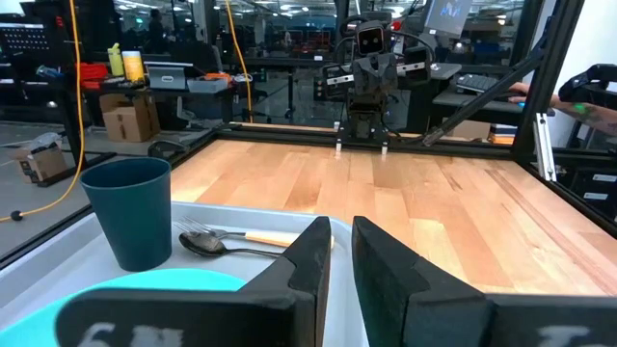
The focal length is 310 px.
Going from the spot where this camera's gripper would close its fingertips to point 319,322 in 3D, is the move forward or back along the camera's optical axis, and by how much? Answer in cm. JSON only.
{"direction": "back", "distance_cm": 4.1}

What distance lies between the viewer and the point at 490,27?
11.151 feet

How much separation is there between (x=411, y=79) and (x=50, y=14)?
2.346m

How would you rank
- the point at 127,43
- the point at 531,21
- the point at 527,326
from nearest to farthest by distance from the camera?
1. the point at 527,326
2. the point at 531,21
3. the point at 127,43

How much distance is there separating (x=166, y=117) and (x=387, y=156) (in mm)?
3413

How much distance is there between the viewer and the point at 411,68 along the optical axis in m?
0.558

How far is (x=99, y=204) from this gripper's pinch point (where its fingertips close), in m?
0.302

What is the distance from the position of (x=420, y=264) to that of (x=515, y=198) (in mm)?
588

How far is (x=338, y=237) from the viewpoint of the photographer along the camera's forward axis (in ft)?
1.329

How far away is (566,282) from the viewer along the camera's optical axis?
354mm

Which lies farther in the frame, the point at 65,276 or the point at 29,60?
the point at 29,60

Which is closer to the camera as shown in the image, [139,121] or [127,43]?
[139,121]

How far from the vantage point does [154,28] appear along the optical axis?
3685 millimetres

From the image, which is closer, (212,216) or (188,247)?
(188,247)

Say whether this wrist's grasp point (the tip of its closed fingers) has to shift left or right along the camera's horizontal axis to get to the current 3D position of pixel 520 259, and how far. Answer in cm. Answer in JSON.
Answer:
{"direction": "right", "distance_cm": 25.4}

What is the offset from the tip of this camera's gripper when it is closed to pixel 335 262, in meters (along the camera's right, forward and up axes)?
(0.018, 0.263, -0.083)

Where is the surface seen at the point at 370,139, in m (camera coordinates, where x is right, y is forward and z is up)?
(0.147, 0.771, 0.093)

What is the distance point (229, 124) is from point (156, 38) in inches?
140.45

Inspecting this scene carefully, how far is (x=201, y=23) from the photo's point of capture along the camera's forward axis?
11.887ft

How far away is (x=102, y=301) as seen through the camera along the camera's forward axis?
35mm

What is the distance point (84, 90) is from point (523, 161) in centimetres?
243.9

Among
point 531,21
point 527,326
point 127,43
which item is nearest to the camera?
point 527,326

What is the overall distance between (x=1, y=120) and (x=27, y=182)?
201.2cm

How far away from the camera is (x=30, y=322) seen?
25.5 centimetres

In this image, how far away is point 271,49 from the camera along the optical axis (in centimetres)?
379.0

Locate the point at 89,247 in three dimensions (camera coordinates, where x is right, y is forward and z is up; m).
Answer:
(-0.277, 0.385, -0.088)

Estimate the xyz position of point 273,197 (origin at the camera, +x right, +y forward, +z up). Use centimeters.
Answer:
(-6.5, 53.3, -3.4)
